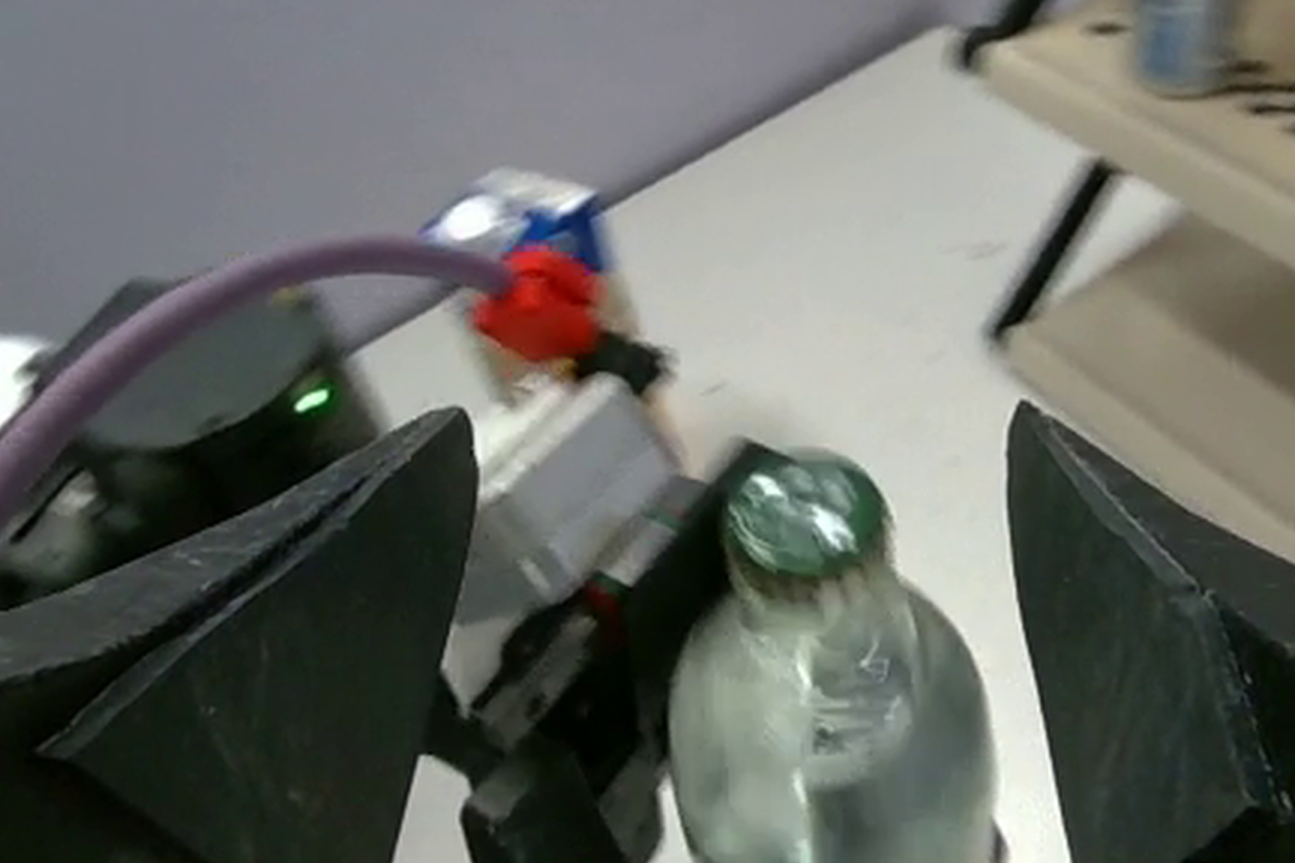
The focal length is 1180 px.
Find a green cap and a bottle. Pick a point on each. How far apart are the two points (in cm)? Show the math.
Green cap: pixel (807, 516), depth: about 19.3 cm
Bottle: pixel (828, 726), depth: about 20.3 cm
Gap across the image: about 3.8 cm
Depth gap = 20.3 - 19.3 = 1.0 cm
Total distance = sqrt(gap across the image^2 + depth gap^2) = sqrt(3.8^2 + 1.0^2) = 3.9 cm
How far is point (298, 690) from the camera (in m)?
0.10
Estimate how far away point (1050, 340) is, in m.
0.72
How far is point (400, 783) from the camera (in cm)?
12.2
